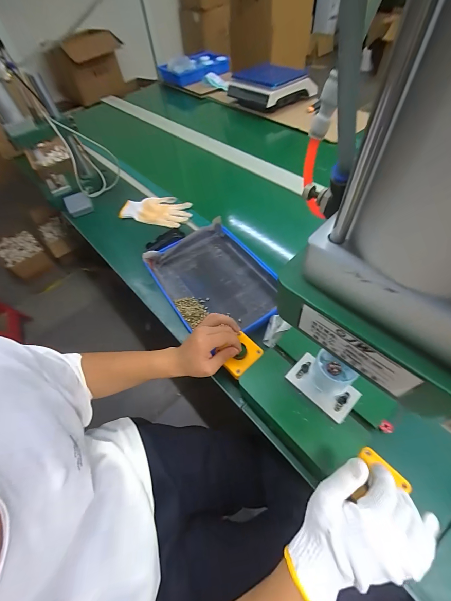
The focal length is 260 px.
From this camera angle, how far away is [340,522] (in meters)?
0.291

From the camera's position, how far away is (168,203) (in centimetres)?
83.0

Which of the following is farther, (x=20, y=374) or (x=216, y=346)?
(x=216, y=346)

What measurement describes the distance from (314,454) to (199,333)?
24.7cm

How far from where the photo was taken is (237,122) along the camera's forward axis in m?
1.280

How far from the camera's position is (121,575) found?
1.070 feet

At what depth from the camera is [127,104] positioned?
1391 mm

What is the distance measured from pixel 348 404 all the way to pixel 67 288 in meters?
1.861

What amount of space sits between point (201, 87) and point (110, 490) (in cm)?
171.0

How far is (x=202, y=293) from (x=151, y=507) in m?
0.413

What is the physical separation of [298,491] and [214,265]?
501mm

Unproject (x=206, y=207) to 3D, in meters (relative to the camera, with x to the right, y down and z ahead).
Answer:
(-0.134, -0.670, 1.860)

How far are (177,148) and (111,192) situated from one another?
25.21 inches

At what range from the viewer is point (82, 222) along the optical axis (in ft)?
2.830

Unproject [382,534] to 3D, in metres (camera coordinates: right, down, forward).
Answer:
(0.170, 0.253, 0.277)

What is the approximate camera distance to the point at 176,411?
1.189 meters

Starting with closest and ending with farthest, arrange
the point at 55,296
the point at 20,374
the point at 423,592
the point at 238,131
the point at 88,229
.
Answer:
the point at 20,374
the point at 423,592
the point at 88,229
the point at 238,131
the point at 55,296

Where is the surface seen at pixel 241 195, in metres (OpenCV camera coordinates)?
(0.102, -0.665, 1.624)

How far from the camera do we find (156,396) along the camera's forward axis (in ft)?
4.016

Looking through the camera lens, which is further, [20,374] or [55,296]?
[55,296]

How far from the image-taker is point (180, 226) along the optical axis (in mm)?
776

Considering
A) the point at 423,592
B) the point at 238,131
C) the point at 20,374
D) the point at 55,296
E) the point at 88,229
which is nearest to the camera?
the point at 20,374
